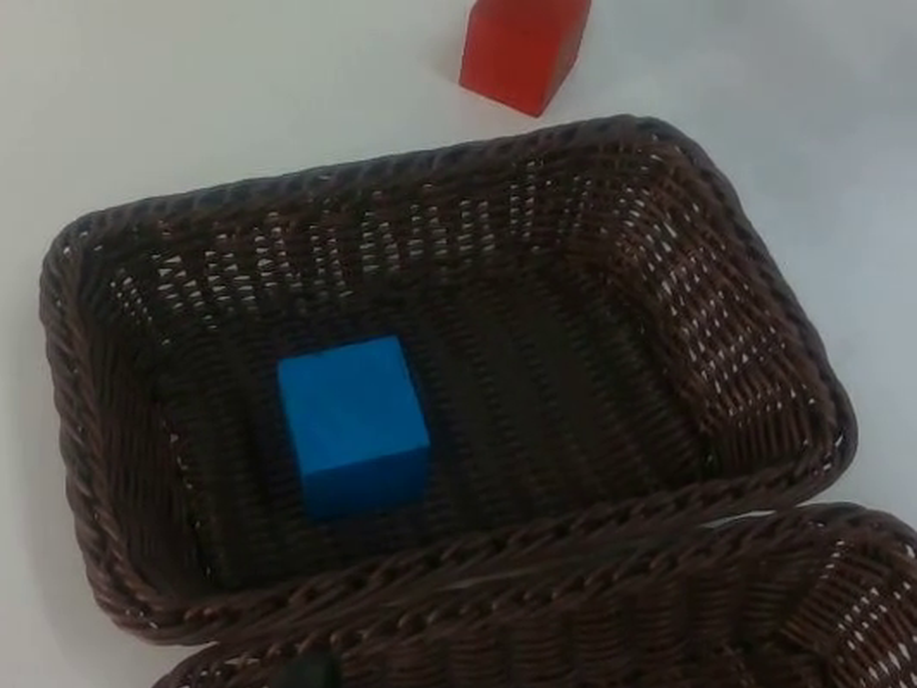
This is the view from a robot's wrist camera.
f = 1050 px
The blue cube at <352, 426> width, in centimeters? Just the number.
5.1
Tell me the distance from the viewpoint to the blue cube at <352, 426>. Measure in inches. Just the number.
15.5
